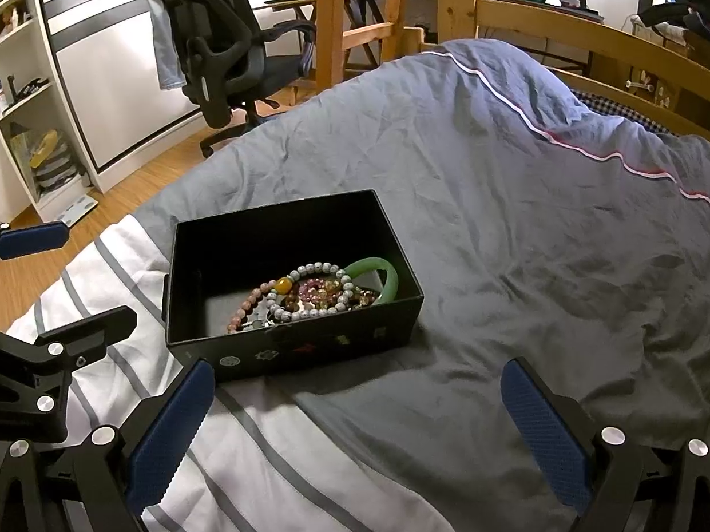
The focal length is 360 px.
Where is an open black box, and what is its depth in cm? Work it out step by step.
Position in the image: (222, 250)
Endpoints: (275, 204), (303, 369)
Size in the image = sqrt((303 - 275)^2 + (369 - 204)^2) = 167 px
Actual size ≈ 13.5 cm
Distance = focal length * actual size / size in the image = 360 * 13.5 / 167 = 29.1 cm
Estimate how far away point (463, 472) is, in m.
0.192
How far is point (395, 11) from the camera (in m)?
0.713
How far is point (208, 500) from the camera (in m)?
0.179
